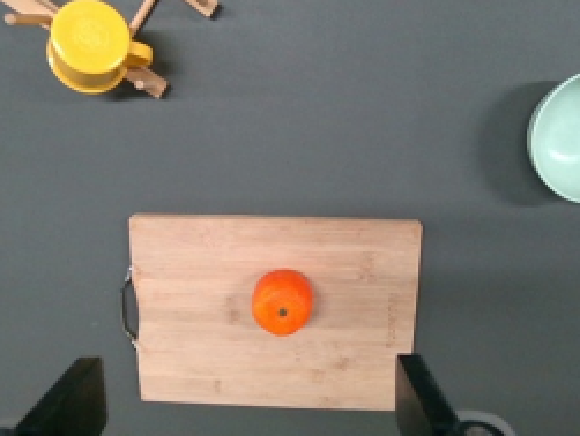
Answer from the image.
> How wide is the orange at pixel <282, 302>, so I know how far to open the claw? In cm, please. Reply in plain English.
From the image, the width of the orange at pixel <282, 302> is estimated at 6.4 centimeters.
